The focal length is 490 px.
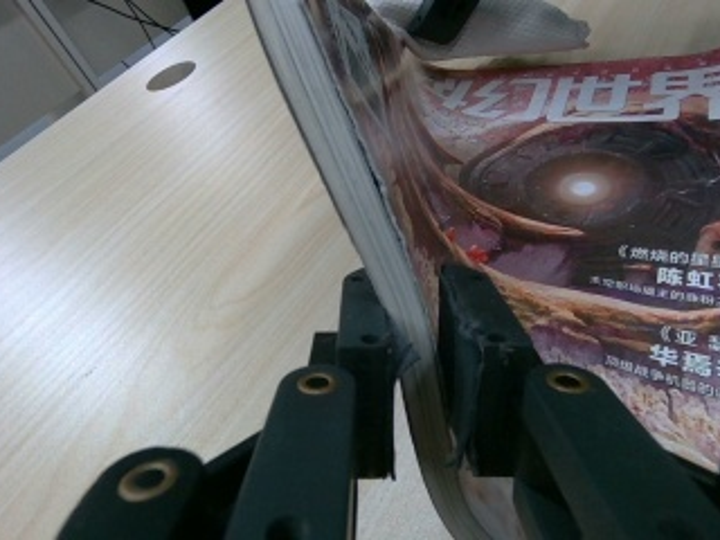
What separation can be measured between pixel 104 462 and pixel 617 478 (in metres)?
0.199

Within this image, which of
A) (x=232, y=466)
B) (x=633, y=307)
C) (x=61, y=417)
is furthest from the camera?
(x=61, y=417)

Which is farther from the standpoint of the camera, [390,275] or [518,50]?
[518,50]

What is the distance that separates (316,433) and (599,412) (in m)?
0.037

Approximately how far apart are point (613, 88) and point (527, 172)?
0.077 metres

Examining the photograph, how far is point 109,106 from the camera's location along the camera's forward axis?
17.82 inches

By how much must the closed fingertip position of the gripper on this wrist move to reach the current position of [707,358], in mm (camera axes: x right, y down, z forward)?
(94, 20, 33)

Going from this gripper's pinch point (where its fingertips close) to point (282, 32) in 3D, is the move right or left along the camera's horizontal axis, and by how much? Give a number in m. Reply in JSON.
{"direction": "left", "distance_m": 0.025}

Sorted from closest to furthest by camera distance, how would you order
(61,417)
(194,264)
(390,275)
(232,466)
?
1. (232,466)
2. (390,275)
3. (61,417)
4. (194,264)

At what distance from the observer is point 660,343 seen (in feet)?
0.503

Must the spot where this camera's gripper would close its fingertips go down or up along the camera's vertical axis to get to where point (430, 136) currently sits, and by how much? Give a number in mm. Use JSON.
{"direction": "up", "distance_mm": 80}

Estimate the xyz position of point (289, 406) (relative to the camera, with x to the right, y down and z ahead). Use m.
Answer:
(-0.010, 0.019, 0.067)

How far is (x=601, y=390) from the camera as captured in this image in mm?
68

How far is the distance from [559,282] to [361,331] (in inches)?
4.85

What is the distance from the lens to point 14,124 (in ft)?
5.423

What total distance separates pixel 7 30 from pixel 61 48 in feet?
0.533

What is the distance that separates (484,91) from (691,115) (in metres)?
0.107

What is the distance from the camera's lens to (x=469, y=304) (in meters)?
0.089

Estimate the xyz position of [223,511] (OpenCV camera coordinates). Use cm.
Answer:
(-1.8, 3.2, 6.4)

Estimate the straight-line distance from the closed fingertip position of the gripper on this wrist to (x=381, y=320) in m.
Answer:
0.029

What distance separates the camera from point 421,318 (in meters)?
0.090

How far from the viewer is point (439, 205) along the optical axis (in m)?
0.222

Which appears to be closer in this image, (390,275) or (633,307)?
(390,275)

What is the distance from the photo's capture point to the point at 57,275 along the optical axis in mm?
293

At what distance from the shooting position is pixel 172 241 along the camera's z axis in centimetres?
28.0

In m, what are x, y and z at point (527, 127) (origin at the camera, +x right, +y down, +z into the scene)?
(0.086, -0.073, 0.247)
